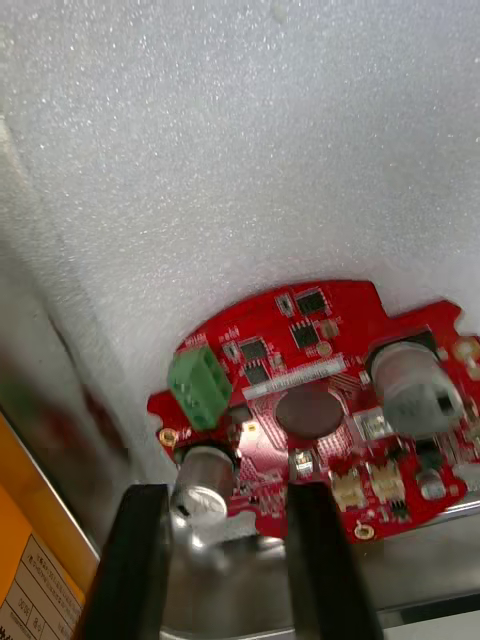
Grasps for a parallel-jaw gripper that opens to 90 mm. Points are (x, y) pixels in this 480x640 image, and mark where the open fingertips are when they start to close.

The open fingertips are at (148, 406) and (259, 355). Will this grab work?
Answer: Yes

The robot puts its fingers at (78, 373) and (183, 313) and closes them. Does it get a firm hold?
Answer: No

